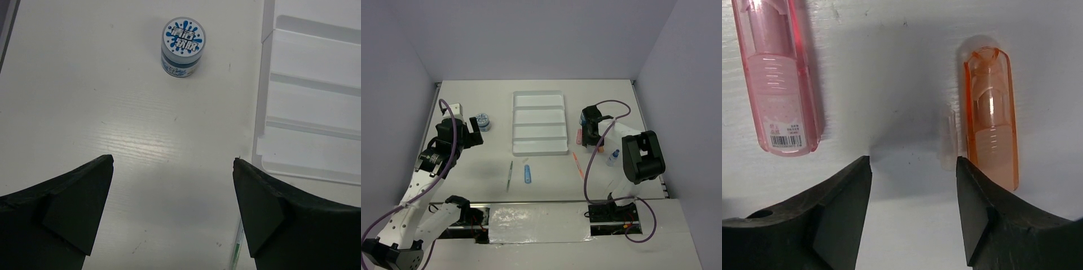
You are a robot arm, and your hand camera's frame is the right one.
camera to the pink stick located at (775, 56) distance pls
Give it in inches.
4.5 inches.
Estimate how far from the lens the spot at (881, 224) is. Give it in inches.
7.2 inches.
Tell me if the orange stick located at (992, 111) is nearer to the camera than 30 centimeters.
Yes.
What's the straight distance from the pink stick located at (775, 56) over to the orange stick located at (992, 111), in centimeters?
9.6 centimeters.
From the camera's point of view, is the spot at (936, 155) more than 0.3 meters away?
No.
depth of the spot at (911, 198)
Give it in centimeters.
17.3 centimeters.
